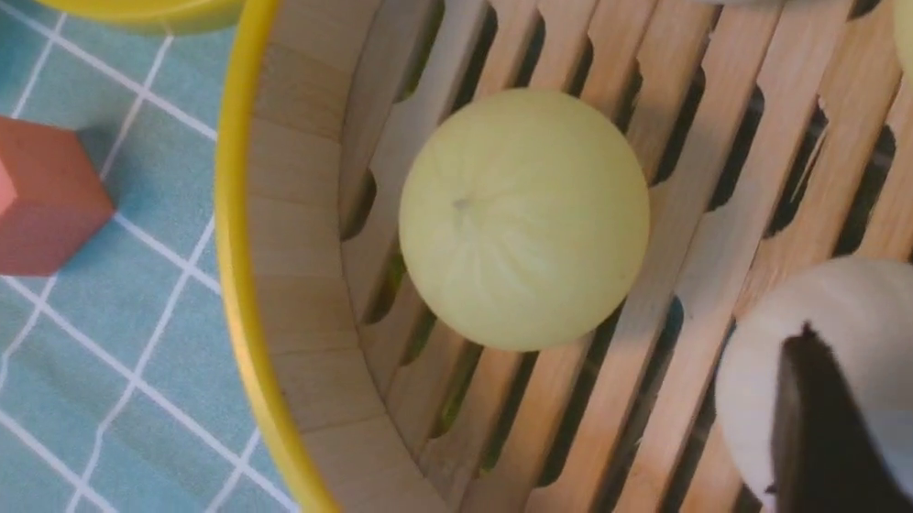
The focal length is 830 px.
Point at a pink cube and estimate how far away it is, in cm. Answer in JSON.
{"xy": [44, 209], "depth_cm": 25.5}
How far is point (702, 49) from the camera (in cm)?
19.4
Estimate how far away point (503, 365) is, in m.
0.197
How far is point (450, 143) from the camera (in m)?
0.170
